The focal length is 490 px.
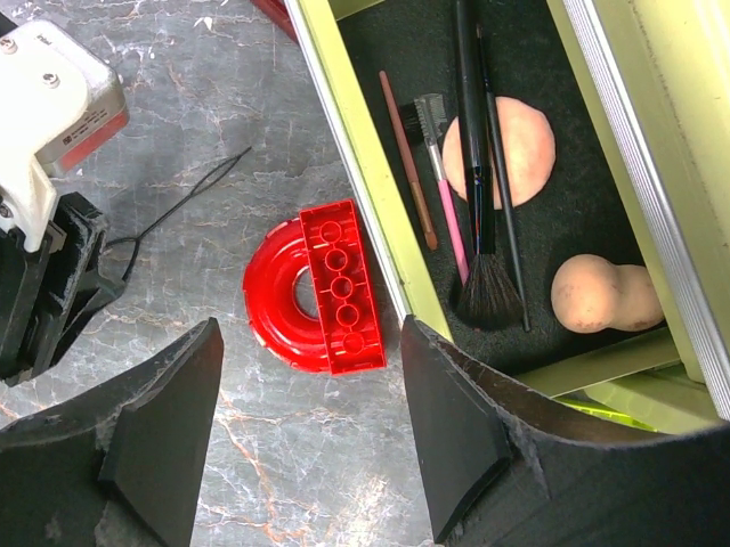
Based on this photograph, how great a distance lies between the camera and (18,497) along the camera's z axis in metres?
0.048

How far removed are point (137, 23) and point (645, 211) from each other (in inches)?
12.28

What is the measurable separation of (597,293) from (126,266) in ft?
0.881

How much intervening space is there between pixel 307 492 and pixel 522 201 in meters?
0.210

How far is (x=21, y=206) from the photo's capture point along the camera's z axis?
6.47 inches

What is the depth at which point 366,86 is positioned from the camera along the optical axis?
287 mm

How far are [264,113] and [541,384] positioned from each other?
8.76 inches

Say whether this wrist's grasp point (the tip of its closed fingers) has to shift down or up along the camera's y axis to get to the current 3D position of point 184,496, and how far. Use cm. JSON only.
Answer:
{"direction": "down", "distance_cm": 3.1}

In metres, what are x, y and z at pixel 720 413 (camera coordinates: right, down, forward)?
(0.115, 0.045, 0.171)

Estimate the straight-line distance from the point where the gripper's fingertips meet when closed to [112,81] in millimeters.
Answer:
112

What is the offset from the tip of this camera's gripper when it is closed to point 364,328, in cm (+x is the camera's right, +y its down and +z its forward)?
(1.6, 1.4, 13.5)

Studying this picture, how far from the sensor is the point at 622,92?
0.163 m

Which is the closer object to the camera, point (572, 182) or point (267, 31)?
point (572, 182)

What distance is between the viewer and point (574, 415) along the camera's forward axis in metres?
0.081

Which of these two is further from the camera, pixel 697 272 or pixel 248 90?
pixel 248 90

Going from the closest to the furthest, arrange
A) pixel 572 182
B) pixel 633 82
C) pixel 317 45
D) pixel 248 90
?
pixel 633 82 → pixel 317 45 → pixel 572 182 → pixel 248 90

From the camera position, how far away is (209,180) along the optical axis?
0.998 ft

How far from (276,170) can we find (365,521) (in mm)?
220

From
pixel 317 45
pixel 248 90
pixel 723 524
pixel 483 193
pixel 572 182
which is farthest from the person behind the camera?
pixel 248 90

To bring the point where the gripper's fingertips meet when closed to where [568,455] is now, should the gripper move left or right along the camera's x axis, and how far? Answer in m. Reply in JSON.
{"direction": "right", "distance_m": 0.038}

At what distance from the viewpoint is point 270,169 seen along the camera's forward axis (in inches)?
11.95

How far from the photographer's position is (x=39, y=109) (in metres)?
0.150

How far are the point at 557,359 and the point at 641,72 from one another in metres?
0.169

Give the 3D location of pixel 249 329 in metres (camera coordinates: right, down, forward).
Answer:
(-0.072, 0.035, 0.300)

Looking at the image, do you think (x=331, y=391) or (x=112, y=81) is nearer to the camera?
(x=112, y=81)

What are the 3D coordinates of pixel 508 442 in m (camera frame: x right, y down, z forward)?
(0.020, 0.024, 0.071)

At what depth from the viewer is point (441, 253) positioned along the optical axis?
11.10 inches
